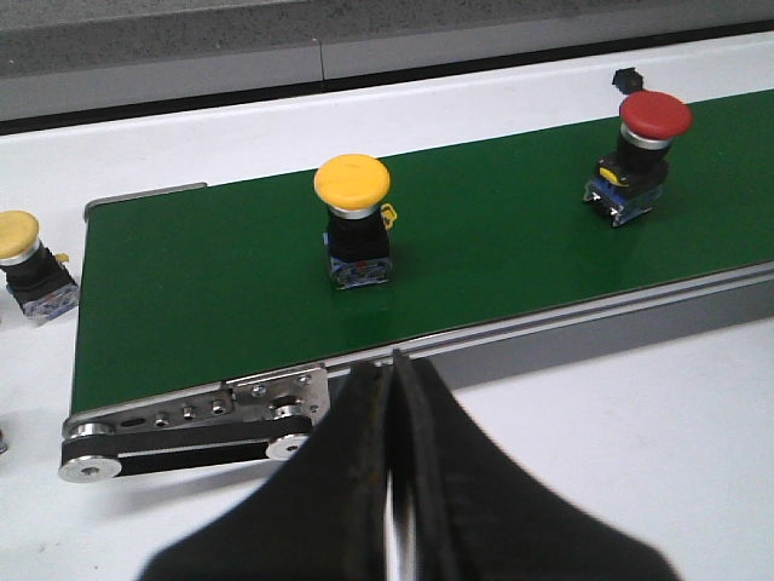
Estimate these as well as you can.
- If someone looked at this image through the back of the sheet, on which side of the red button at (657, 115) would they see the yellow button at (351, 182), left or right?
- Right.
- Is the list [the red button at (657, 115), the yellow button at (351, 182)] already sorted by image x from smallest to largest, with x growing rightward?
- No.
